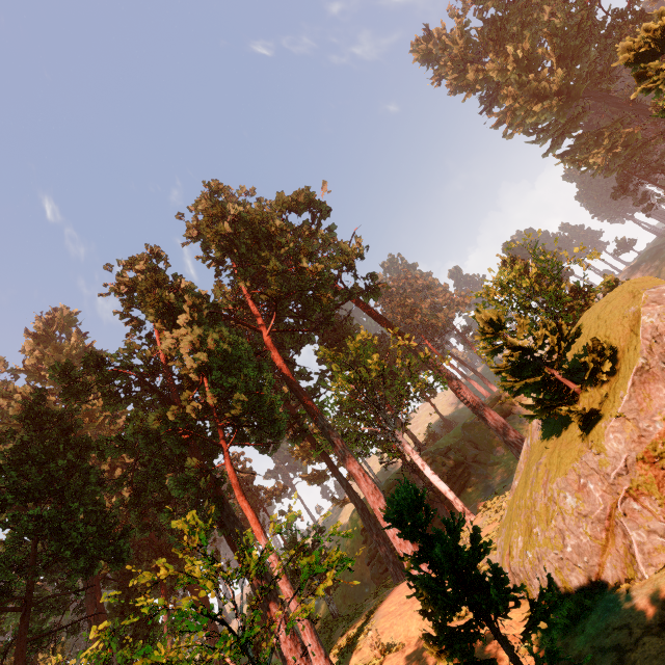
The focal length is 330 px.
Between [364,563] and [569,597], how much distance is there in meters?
34.0

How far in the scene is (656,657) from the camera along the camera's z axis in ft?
14.9

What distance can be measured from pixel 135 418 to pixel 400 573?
2200 cm

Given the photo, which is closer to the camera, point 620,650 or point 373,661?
point 620,650

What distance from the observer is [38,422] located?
22.2 meters

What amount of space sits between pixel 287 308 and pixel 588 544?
93.4 ft

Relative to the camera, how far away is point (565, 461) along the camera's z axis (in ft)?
27.4

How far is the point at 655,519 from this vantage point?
6551mm

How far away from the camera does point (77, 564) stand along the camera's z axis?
53.4 feet

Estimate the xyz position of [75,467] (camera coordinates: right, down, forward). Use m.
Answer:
(-16.06, 8.40, 20.77)

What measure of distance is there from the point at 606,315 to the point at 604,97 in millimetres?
63770

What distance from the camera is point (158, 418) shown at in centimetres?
1941

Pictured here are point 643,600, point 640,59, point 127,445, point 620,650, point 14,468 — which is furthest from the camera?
point 127,445

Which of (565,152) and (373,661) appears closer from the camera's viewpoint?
(373,661)

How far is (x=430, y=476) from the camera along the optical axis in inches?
949

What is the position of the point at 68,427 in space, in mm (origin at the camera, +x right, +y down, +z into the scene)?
(-17745, 6380, 22312)

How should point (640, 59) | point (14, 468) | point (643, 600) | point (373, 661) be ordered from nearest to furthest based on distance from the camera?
point (643, 600) → point (373, 661) → point (640, 59) → point (14, 468)

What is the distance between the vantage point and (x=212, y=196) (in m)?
39.5

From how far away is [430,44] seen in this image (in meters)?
67.2

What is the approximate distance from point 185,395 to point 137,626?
1206 inches

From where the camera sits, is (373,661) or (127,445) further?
(127,445)

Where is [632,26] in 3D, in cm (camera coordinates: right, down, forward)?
(3913, -3995, 4341)

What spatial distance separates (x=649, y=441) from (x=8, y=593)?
29.4 metres
